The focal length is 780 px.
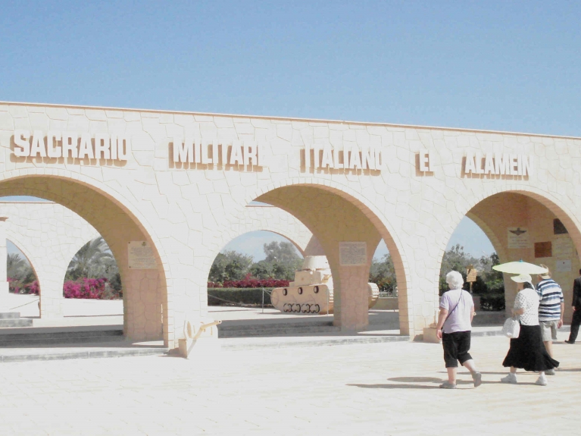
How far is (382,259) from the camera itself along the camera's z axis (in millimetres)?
58160

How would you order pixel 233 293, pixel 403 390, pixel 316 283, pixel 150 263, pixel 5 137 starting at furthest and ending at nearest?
pixel 233 293 → pixel 316 283 → pixel 150 263 → pixel 5 137 → pixel 403 390

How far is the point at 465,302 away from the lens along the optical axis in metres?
9.40

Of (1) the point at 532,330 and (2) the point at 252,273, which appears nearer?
(1) the point at 532,330

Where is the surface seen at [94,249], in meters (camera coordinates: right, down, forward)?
(-10.91, 1.77, 43.11)

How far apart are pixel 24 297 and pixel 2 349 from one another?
74.3ft

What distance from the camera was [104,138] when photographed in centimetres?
1339

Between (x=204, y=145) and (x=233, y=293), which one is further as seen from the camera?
(x=233, y=293)

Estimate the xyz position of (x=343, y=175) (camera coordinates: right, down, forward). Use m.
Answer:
(1.03, -0.83, 15.29)

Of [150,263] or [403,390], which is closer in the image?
[403,390]

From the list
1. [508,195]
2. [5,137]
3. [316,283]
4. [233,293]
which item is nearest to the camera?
[5,137]

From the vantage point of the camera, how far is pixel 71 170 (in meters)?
13.1

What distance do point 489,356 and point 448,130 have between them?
18.3 ft

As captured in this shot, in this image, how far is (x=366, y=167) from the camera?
1547 centimetres

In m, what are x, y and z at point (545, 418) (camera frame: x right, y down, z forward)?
(2.39, 1.88, 7.42)

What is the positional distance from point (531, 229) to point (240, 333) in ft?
26.9

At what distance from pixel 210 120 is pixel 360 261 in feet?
21.1

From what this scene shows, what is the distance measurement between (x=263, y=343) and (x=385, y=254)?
139 feet

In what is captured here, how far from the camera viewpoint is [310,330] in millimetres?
18619

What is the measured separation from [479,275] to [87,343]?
17333 mm

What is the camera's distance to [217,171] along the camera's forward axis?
565 inches

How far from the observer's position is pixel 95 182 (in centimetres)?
1328

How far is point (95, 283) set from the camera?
37276mm
